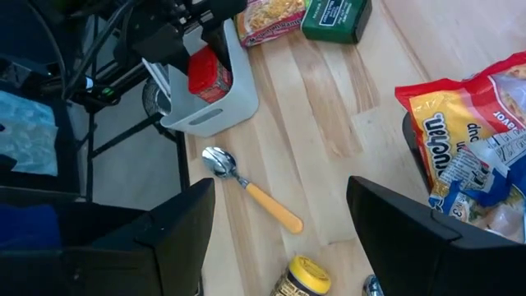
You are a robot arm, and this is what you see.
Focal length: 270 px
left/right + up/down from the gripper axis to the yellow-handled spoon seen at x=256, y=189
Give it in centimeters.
left: 1.9 cm and down: 13.2 cm
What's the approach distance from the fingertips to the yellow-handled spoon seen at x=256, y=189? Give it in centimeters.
23.5 cm
